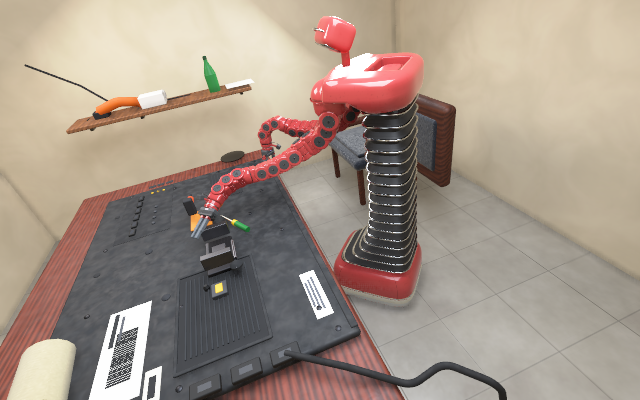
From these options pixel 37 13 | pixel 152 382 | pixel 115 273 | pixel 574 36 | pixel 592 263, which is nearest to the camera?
pixel 152 382

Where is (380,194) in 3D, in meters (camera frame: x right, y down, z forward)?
(0.300, -0.027, 1.576)

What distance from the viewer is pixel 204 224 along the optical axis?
140.9 cm

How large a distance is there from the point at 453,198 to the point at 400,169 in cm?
150.8

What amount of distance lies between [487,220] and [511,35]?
1305mm

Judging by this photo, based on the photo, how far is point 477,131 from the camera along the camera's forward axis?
2676 millimetres

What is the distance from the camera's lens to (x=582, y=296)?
181.6 cm

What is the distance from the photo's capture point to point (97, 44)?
2.563m

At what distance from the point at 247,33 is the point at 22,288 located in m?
2.858

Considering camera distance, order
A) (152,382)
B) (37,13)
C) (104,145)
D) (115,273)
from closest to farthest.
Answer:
(152,382), (115,273), (37,13), (104,145)

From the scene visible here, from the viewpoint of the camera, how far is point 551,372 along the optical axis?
4.973 ft

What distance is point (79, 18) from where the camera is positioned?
8.045 ft

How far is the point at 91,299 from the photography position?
51.29 inches

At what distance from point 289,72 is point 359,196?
1438 mm

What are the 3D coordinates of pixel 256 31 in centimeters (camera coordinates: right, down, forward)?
(-58.0, -153.8, 289.8)

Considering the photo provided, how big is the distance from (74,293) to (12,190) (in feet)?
7.543

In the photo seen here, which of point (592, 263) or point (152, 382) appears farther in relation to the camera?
point (592, 263)

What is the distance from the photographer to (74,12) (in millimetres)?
2426

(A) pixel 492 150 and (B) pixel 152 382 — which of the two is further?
(A) pixel 492 150

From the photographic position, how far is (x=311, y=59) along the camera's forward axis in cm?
317.8

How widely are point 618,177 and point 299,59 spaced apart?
263.9cm

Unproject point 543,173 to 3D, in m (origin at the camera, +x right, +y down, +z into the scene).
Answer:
(1.558, -0.185, 2.213)
